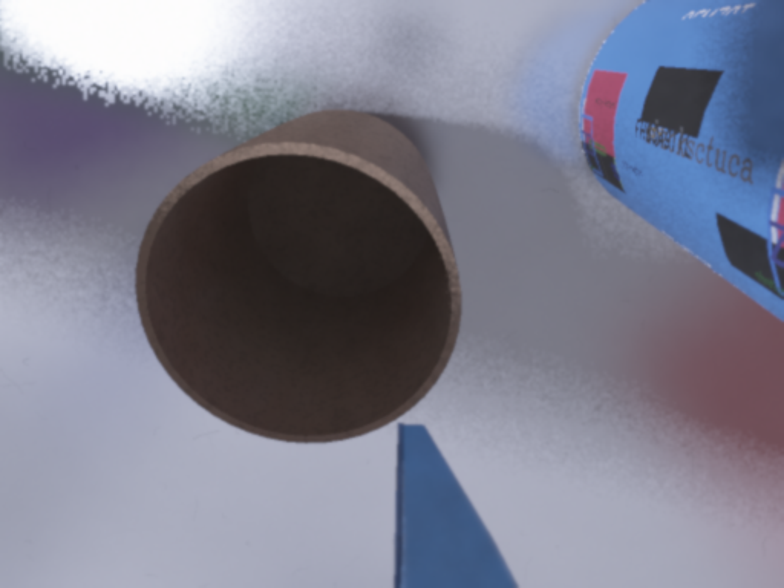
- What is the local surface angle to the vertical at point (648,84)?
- 0 deg.
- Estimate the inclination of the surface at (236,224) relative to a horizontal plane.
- 88 deg.
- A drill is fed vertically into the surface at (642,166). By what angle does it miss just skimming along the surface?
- 0 deg.
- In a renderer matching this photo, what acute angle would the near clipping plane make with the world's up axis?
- 68 deg.
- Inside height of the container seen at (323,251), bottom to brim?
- 0.07 meters.
